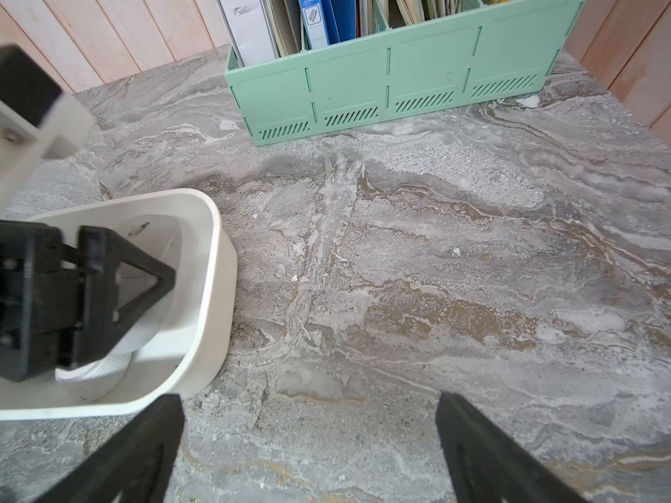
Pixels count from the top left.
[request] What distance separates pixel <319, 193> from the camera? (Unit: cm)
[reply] 30.3
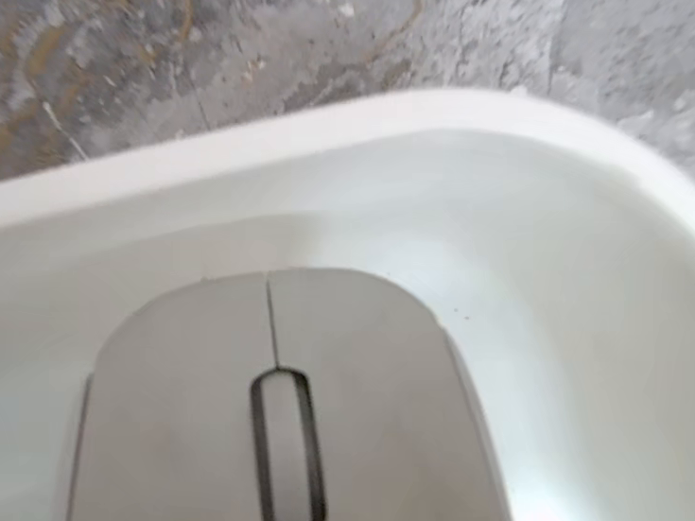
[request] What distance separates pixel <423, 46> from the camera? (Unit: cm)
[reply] 14.9
